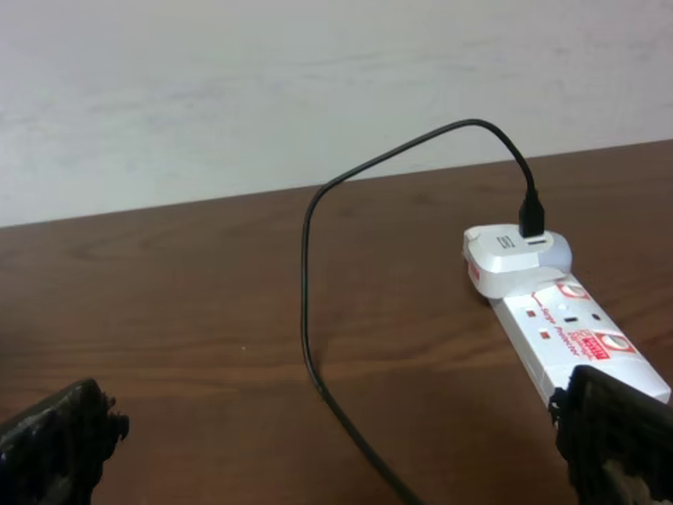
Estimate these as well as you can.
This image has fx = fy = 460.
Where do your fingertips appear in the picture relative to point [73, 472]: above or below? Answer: Above.
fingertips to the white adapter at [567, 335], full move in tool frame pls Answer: 15.4 cm right, 9.8 cm down and 16.9 cm forward.
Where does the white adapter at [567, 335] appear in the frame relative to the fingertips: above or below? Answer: Above.
